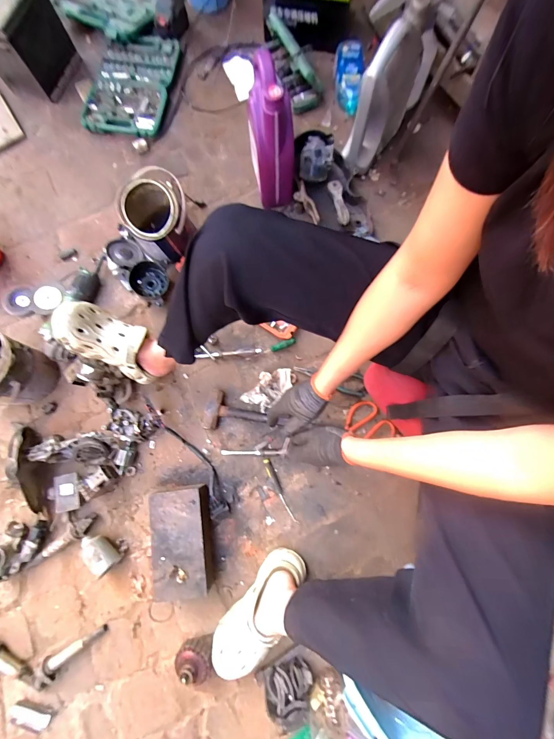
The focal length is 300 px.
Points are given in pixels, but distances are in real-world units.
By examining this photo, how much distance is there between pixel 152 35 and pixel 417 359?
1.263 m

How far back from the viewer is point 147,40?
921 mm

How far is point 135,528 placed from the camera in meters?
0.734

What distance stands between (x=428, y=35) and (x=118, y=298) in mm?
1040

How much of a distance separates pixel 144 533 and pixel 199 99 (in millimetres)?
1260

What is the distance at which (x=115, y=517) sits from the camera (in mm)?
730

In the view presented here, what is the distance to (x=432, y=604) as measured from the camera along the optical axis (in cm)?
37.2

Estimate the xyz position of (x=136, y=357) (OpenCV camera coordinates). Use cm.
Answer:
(-31.0, -2.6, 66.3)

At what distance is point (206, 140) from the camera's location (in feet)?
3.040

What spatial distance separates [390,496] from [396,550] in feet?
0.403

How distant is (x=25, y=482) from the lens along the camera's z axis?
0.675 meters

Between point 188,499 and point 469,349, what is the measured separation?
0.626 metres

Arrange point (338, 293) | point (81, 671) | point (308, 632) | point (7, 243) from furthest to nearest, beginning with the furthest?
point (7, 243) → point (81, 671) → point (308, 632) → point (338, 293)

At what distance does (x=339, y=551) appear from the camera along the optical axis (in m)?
0.717

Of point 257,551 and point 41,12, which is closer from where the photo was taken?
point 257,551

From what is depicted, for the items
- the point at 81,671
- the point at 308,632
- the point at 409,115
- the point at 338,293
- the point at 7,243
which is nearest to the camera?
the point at 338,293

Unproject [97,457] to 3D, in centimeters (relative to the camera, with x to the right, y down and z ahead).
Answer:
(-43.3, 21.2, 72.3)

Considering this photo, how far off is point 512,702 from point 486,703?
0.94 inches

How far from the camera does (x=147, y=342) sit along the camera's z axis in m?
0.677

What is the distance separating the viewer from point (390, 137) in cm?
91.4

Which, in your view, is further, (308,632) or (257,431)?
(257,431)

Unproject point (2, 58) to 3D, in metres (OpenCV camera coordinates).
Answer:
(-0.763, -0.861, 0.834)

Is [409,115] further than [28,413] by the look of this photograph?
Yes
